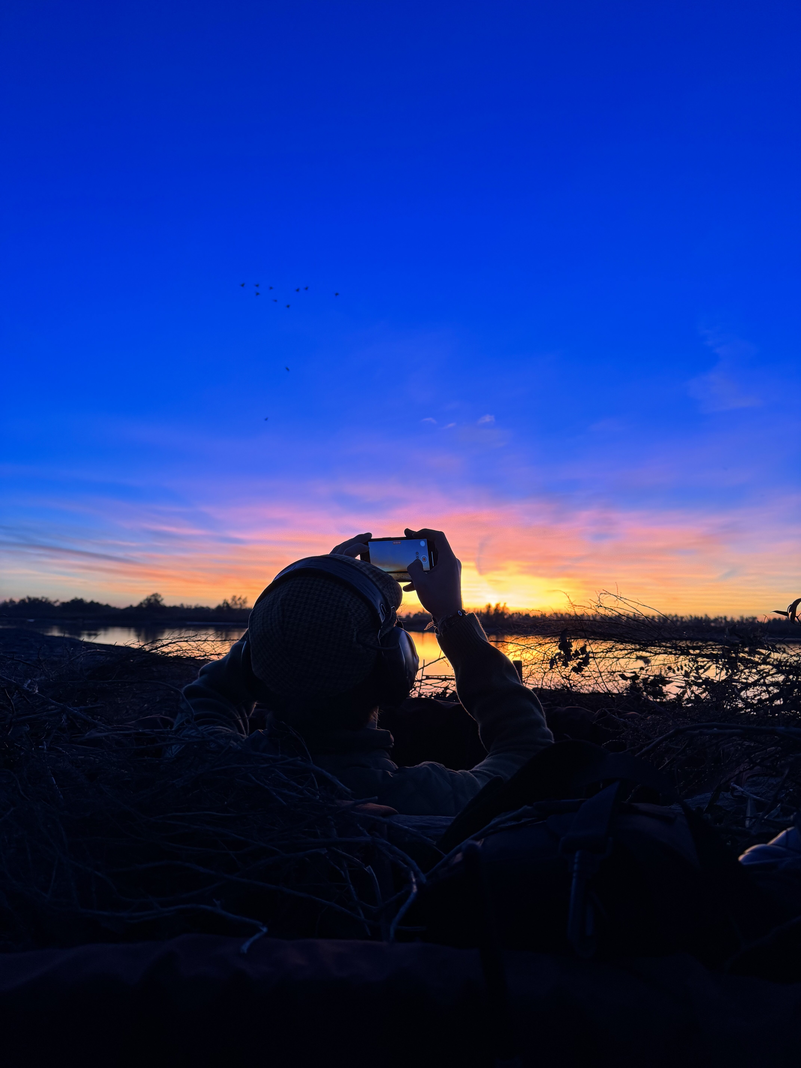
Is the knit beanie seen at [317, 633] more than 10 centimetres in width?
Yes
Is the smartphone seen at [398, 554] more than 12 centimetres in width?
No
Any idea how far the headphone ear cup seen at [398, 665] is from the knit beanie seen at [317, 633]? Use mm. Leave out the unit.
117
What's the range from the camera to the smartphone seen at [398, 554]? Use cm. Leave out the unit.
128.6
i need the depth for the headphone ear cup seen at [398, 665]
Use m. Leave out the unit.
0.911
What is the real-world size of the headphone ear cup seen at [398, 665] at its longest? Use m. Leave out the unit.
0.104
